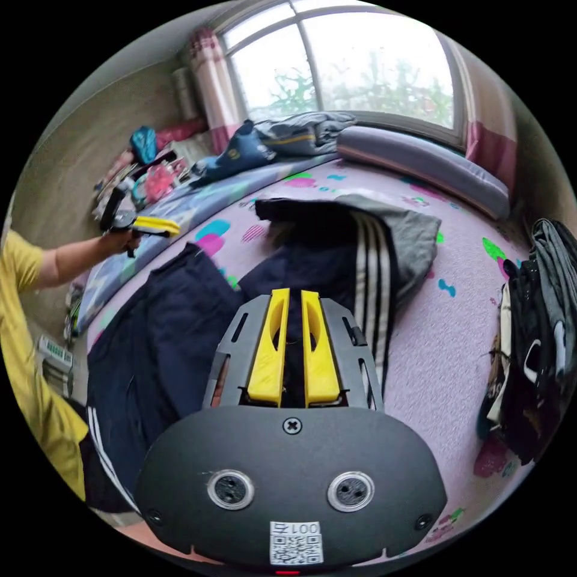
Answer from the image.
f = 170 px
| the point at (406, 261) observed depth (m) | 0.263 |
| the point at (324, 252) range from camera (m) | 0.308 |
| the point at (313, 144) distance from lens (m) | 0.749 |
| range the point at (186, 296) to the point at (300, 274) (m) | 0.292 |
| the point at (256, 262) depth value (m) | 0.430 |
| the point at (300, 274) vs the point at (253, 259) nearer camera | point at (300, 274) |
